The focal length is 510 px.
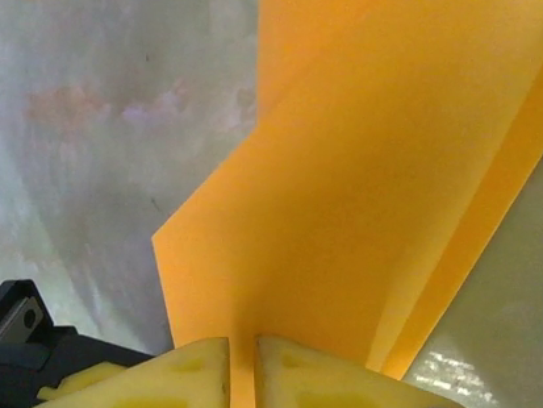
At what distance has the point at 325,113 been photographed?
3.78 inches

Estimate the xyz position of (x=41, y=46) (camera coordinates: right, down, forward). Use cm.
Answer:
(-10.6, -7.2, 22.3)

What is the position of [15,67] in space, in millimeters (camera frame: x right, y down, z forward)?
(-135, -71, 254)

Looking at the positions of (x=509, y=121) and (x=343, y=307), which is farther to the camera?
(x=343, y=307)

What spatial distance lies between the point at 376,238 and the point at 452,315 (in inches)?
0.77

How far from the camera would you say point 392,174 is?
0.090 meters

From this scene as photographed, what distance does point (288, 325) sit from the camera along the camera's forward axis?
0.105 metres

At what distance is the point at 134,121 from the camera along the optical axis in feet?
0.558

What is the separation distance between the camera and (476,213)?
87mm

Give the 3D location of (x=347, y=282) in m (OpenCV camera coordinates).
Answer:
(0.014, 0.015, 0.100)

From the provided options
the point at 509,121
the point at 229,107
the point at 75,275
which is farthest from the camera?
the point at 75,275

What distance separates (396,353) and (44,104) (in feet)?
0.651

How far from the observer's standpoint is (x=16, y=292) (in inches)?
6.54

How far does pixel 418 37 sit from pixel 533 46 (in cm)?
1.6

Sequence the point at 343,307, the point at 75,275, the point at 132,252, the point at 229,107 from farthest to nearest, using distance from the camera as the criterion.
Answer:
1. the point at 75,275
2. the point at 132,252
3. the point at 229,107
4. the point at 343,307

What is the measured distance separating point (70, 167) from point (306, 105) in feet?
0.498

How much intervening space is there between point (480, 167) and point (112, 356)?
0.107 m

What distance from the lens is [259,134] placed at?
0.375 ft

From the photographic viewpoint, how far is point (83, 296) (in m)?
0.229

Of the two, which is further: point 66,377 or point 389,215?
point 66,377

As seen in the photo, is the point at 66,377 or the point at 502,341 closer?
the point at 502,341

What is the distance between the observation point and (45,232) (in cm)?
25.6

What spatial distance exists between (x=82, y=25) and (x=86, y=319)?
129 millimetres
